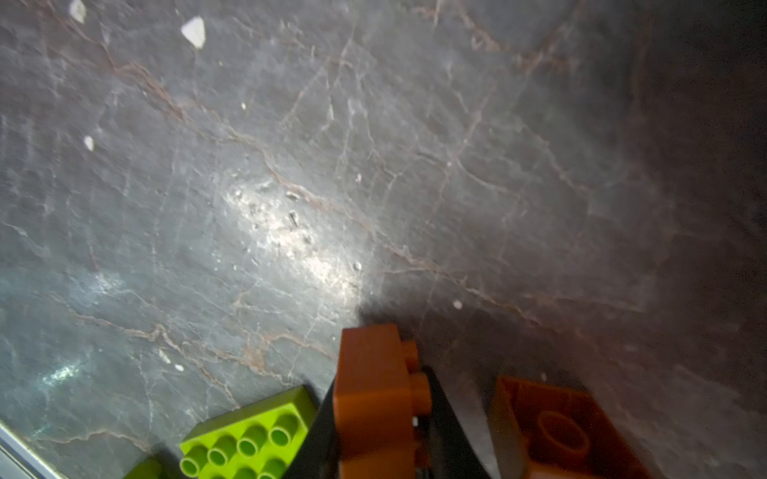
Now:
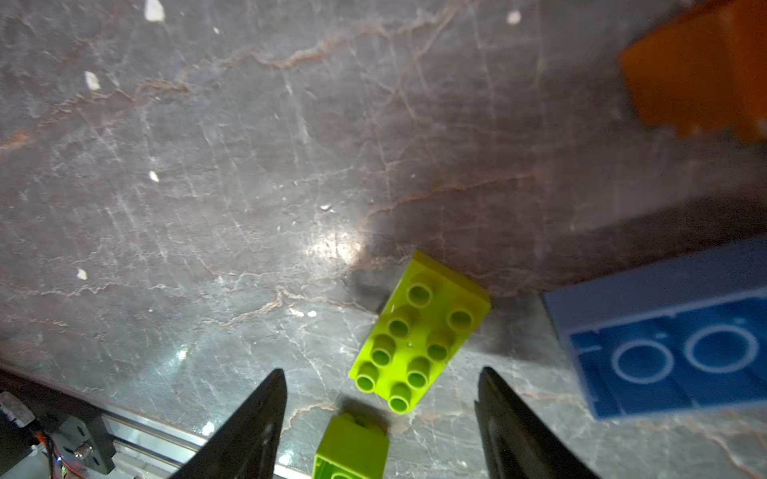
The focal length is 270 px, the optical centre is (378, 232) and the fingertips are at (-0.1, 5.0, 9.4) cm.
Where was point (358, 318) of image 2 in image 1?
[220, 398]
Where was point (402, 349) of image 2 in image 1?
[239, 458]
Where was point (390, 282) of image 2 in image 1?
[266, 394]
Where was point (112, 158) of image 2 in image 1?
[47, 86]
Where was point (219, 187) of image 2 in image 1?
[157, 210]
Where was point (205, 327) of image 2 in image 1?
[49, 300]
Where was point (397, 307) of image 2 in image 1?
[257, 426]
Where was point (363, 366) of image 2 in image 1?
[197, 448]
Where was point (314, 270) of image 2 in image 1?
[205, 337]
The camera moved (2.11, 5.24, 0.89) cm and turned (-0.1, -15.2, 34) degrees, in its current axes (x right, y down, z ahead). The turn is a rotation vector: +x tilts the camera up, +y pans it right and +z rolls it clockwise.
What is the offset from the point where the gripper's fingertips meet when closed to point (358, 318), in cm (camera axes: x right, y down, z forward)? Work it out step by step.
Match in image 1: (220, 398)
Lens distortion: small
Corrected for the turn = (220, 398) rotated by (0.1, 15.2, -34) degrees = (409, 424)
Disparity in y = 424 - 318 = 106 px
Pixels from centre = 424 - 232 = 192 px
Depth = (focal length * move down - pixels from centre * move ahead) / disparity = (270 * 5.24 - 192 * 0.89) / 106 = (1414.8 - 170.88) / 106 = 1243.92 / 106 = 11.7 cm
Right of the camera ~ -0.9 cm
Down from the camera ~ 3.5 cm
From the fingertips = (right, down, depth) - fingertips = (-0.9, 3.5, 11.7) - (-0.1, 5.0, 9.4) = (-0.8, -1.5, 2.3) cm
Is that point where the fingertips would close? no
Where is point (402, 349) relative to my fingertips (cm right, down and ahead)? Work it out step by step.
Match in image 1: (239, 458)
Lens distortion: small
Corrected for the turn = (239, 458) rotated by (0.1, 15.2, -34) degrees = (456, 468)
Disparity in y = 468 - 349 = 119 px
Pixels from centre = 468 - 232 = 236 px
Depth = (focal length * move down - pixels from centre * move ahead) / disparity = (270 * 5.24 - 236 * 0.89) / 119 = (1414.8 - 210.04) / 119 = 1204.76 / 119 = 10.1 cm
Right of the camera ~ 0.9 cm
Down from the camera ~ 4.1 cm
From the fingertips = (right, down, depth) - fingertips = (0.9, 4.1, 10.1) - (-0.1, 5.0, 9.4) = (1.0, -0.9, 0.7) cm
Is that point where the fingertips would close? maybe
